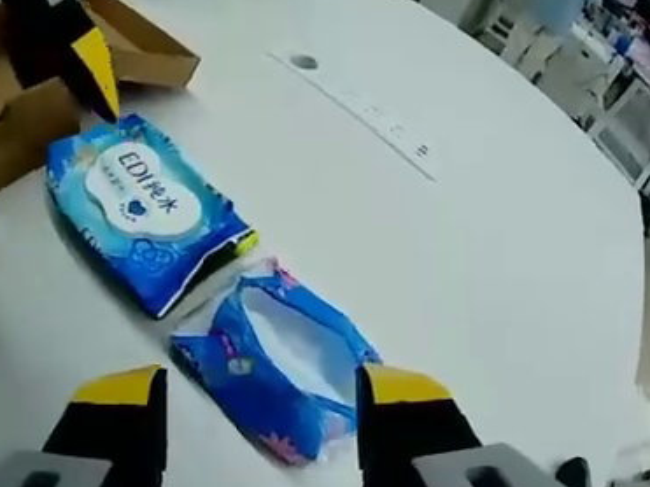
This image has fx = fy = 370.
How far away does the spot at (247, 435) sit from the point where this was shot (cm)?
23.5 cm.
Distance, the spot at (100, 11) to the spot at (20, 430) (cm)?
56.3 cm.
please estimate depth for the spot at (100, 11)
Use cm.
40.2 cm.
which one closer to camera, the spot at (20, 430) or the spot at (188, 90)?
The spot at (20, 430).
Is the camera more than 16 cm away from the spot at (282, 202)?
Yes.
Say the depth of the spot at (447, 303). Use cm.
34.5 cm.
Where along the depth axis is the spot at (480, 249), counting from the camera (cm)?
39.6 cm.
